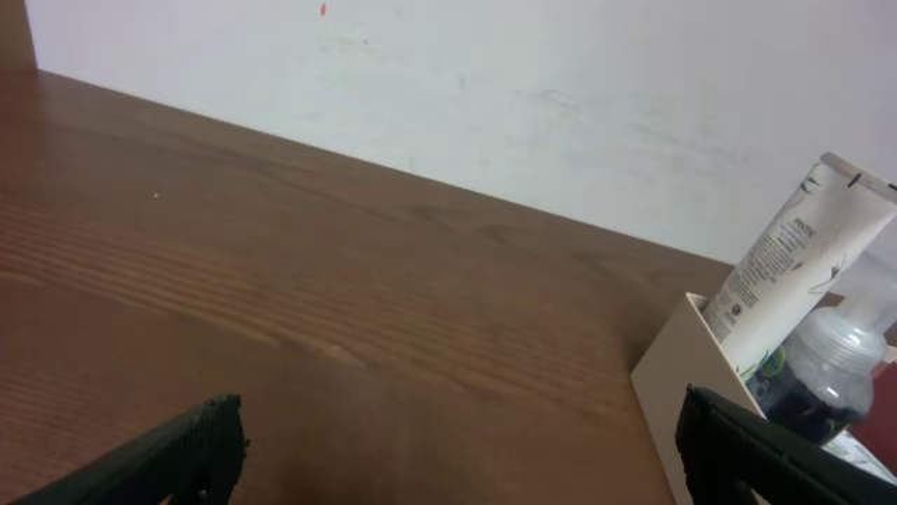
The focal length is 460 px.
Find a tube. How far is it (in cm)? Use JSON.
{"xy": [838, 209], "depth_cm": 26.9}
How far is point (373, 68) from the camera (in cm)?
54.9
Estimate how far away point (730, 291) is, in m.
0.32
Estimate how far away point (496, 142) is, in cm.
58.4
